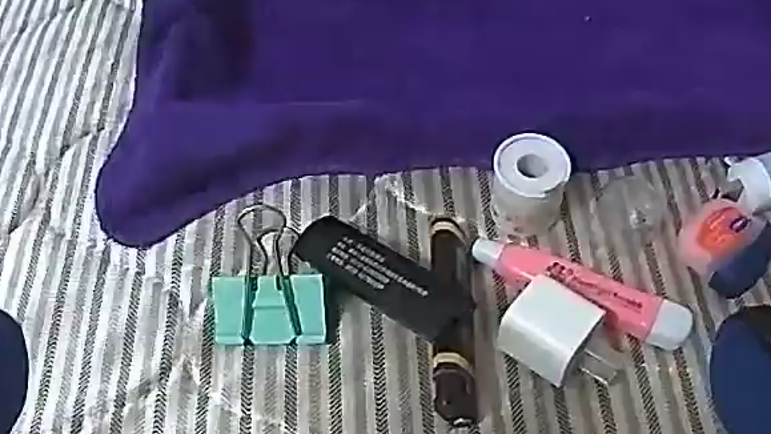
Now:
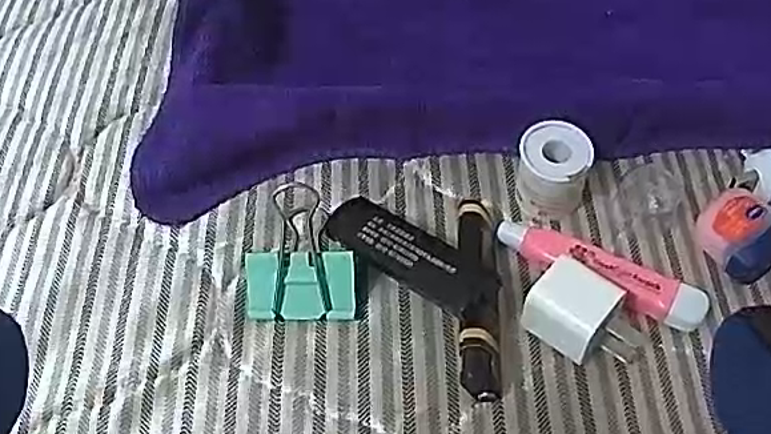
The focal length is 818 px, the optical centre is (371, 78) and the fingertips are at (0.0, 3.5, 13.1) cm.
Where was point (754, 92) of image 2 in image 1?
[736, 99]
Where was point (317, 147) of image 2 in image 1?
[287, 163]
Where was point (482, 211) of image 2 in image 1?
[456, 228]
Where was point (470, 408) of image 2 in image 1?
out of view
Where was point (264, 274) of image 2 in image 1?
[232, 299]
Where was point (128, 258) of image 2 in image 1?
[94, 283]
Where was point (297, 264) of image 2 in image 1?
[266, 288]
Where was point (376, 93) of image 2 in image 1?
[349, 107]
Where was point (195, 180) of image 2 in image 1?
[161, 200]
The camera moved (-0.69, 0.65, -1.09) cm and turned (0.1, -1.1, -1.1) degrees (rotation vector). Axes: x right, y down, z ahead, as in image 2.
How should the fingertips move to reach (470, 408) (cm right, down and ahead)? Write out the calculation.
In image 1: out of view, so can't triangulate
Depth: about 27.3 cm
Right of the camera: about 3.5 cm
Down from the camera: about 11.7 cm
Offset = (right, down, depth) - fingertips = (3.5, 11.7, 27.3) - (0.0, 3.5, 13.1) = (3.5, 8.2, 14.2) cm
Is that point where the fingertips would close? no
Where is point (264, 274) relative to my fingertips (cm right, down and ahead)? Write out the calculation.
In image 1: (232, 299)
Lens distortion: too large to triangulate
Depth: about 30.2 cm
Right of the camera: about -4.1 cm
Down from the camera: about 7.5 cm
Offset = (right, down, depth) - fingertips = (-4.1, 7.5, 30.2) - (0.0, 3.5, 13.1) = (-4.1, 4.0, 17.1) cm
Is that point where the fingertips would close? no
